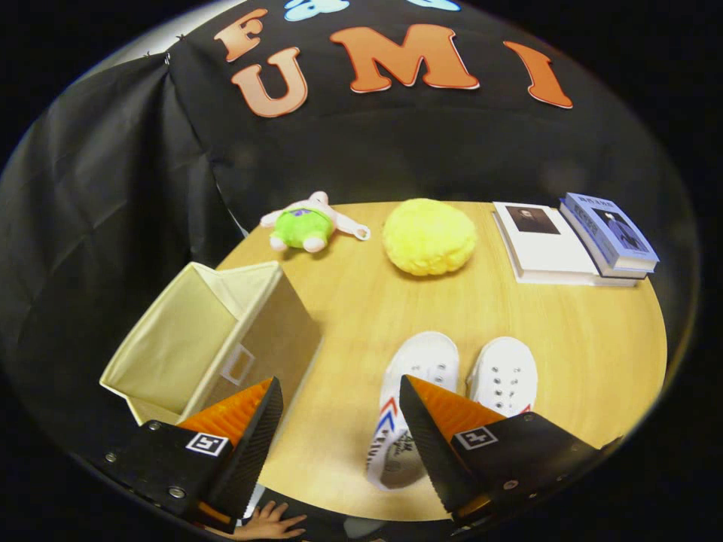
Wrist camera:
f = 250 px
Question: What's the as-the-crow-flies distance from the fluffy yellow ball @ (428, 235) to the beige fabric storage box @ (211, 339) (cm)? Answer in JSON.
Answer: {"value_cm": 37.8}

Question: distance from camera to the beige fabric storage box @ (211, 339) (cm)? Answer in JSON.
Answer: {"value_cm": 31.4}

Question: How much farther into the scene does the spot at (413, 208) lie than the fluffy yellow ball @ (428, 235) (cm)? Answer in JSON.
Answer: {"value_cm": 5.6}

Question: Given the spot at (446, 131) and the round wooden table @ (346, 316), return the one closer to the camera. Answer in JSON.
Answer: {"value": "round wooden table @ (346, 316)"}

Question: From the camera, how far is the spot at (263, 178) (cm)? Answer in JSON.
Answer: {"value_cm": 86.1}

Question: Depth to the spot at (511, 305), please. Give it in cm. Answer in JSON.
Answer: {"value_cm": 32.7}

